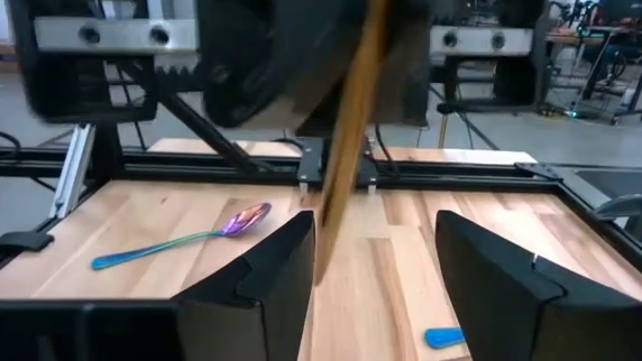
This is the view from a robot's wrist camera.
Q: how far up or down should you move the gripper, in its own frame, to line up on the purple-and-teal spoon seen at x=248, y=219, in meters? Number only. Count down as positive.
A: 0.179
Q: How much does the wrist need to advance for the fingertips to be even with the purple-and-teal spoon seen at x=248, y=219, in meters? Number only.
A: 0.317
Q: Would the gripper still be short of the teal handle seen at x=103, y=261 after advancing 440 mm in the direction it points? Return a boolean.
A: false
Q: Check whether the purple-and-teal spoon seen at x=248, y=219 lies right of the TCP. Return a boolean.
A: false
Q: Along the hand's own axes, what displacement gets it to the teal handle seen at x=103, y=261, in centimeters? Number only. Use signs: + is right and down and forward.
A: (-28.3, 19.2, 24.2)
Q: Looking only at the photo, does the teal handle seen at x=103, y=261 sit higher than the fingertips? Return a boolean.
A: false
